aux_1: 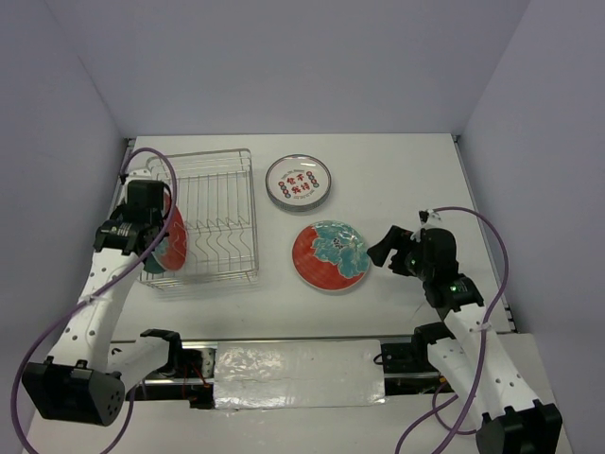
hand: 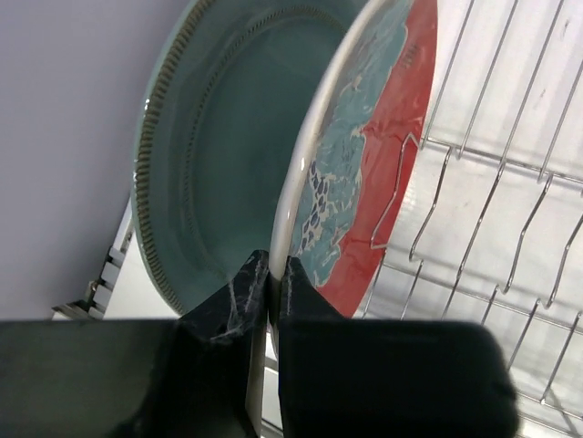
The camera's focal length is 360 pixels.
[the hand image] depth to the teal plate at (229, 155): 0.179 metres
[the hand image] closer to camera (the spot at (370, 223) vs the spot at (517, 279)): the spot at (370, 223)
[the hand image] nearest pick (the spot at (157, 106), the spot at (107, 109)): the spot at (157, 106)
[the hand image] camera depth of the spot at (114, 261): 0.405 metres
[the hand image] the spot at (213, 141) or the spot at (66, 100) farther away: the spot at (66, 100)
